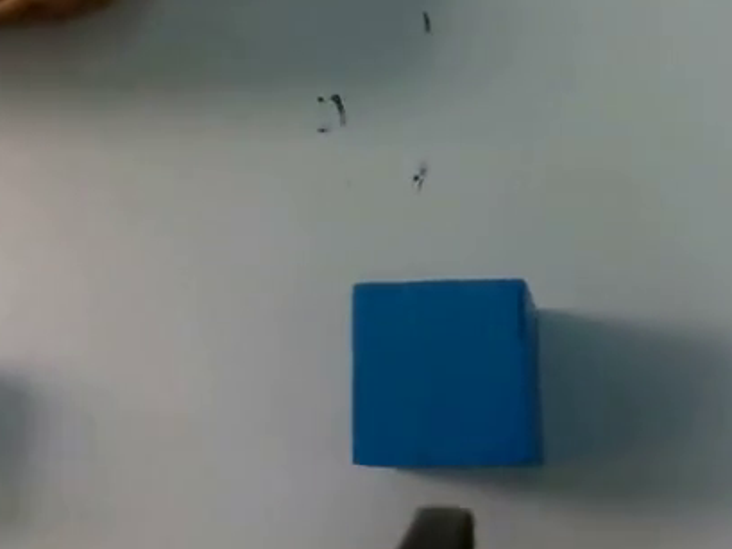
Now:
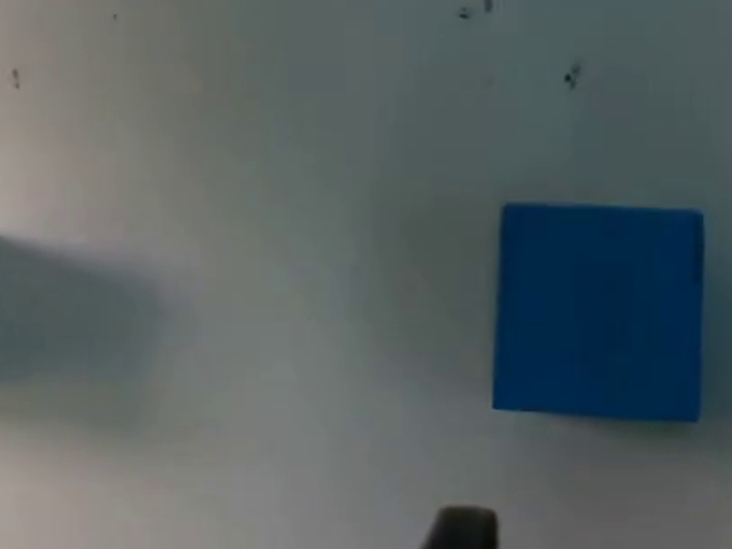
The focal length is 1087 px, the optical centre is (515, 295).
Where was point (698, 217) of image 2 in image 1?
[522, 284]
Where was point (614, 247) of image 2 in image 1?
[449, 315]
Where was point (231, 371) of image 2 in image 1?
[122, 457]
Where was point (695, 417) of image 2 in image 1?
[525, 456]
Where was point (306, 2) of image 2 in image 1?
[182, 126]
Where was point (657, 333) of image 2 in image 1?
[489, 386]
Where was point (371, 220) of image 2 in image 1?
[246, 312]
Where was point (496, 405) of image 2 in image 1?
[355, 461]
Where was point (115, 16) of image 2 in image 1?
[9, 148]
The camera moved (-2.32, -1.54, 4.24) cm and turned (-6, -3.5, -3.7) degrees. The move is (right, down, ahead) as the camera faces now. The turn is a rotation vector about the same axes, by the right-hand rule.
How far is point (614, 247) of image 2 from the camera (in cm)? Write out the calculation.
Same point in image 1: (449, 315)
Lens distortion: small
Corrected for the turn = (449, 315) rotated by (6, 3.5, 3.7) degrees = (518, 199)
Shift in x = 518 − 614 = -96 px
Pixels from centre = 518 − 515 = 3 px
Depth = (focal length × move right − pixels from centre × move ahead) ÷ shift = (1087 × (-2.32) − 3 × 4.24) ÷ (-96) = (-2521.84 − 12.72) ÷ (-96) = -2534.56 ÷ (-96) = 26.4 cm
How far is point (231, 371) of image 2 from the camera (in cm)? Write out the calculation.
Same point in image 1: (122, 457)
Lens distortion: small
Corrected for the turn = (122, 457) rotated by (6, 3.5, 3.7) degrees = (193, 317)
Shift in y = 317 − 371 = -54 px
Pixels from centre = 317 − 295 = 22 px
Depth = (focal length × move down − pixels from centre × move ahead) ÷ shift = (1087 × (-1.54) − 22 × 4.24) ÷ (-54) = (-1673.98 − 93.28) ÷ (-54) = -1767.26 ÷ (-54) = 32.7 cm
